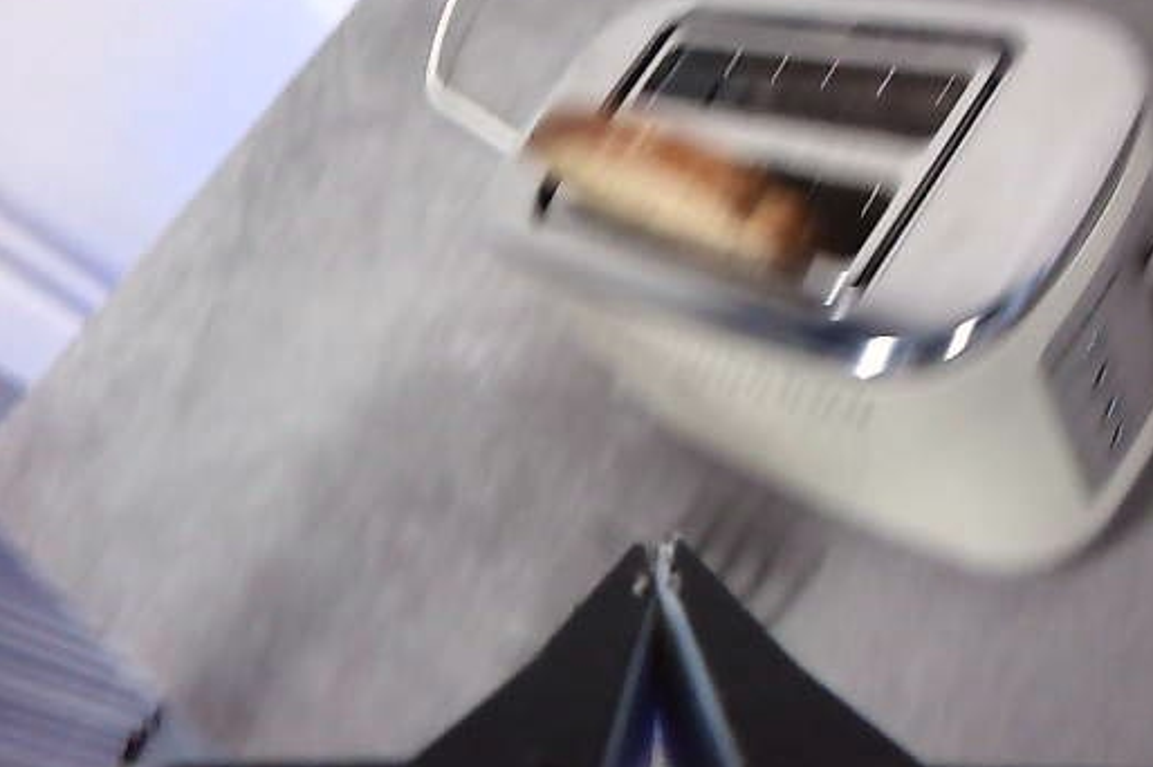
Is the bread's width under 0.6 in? no
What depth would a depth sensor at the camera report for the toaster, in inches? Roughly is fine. 12 in.
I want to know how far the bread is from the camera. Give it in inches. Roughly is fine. It's roughly 14 in from the lens.
